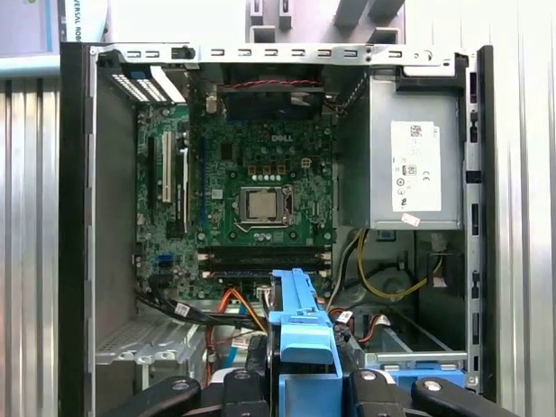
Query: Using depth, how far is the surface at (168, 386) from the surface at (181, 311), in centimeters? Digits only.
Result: 28.0
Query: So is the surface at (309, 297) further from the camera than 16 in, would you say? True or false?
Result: False.
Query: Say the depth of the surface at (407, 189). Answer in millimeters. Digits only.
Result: 309
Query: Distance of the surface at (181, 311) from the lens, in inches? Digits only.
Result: 14.6
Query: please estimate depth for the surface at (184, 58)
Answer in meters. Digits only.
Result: 0.291
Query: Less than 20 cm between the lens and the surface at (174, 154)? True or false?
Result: False.
